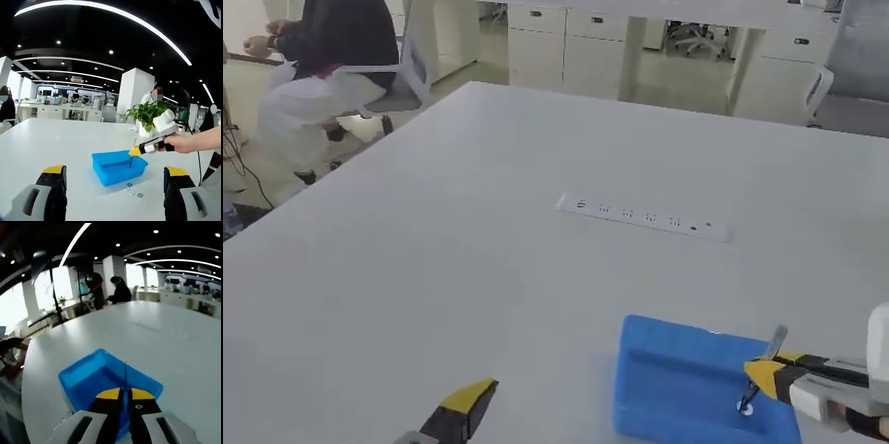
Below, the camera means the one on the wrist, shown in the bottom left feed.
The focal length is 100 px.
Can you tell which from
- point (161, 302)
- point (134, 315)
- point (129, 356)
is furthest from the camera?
point (161, 302)

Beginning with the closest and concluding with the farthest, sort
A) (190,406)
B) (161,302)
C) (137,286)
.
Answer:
1. (190,406)
2. (137,286)
3. (161,302)

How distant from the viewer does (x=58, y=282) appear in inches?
133.60

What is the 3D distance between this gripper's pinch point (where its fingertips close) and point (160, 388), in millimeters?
53

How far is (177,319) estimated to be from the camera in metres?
0.463

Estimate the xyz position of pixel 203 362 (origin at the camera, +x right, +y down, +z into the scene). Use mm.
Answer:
(266, 81, 174)

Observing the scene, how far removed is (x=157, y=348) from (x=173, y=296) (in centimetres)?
245.1

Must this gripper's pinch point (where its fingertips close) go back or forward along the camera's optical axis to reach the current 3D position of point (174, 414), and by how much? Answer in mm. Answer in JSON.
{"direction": "back", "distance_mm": 19}

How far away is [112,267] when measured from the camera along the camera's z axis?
329.8 centimetres

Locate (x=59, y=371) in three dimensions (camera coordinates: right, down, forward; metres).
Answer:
(-0.160, 0.111, 0.254)

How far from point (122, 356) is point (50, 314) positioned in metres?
0.698

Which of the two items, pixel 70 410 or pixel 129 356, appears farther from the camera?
pixel 129 356

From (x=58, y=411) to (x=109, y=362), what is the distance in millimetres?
173

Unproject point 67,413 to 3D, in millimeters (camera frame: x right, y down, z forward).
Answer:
(-97, 160, 137)

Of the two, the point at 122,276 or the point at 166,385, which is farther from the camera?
the point at 122,276

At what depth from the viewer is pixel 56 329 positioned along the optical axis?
62.3cm

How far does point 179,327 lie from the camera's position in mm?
379

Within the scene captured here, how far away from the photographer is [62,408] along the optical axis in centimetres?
14.6

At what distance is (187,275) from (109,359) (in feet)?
20.018

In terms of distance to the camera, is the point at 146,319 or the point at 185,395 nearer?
the point at 185,395

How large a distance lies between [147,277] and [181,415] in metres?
6.536

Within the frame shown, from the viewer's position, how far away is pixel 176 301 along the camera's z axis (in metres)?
1.943

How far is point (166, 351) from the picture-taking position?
0.848ft

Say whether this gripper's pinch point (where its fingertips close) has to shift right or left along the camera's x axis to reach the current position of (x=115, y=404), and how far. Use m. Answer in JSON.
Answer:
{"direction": "left", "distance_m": 0.020}

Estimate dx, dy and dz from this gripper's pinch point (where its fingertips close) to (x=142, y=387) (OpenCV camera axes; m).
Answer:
(0.035, 0.027, 0.031)

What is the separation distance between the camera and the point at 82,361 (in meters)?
0.207

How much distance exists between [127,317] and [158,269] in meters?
6.496
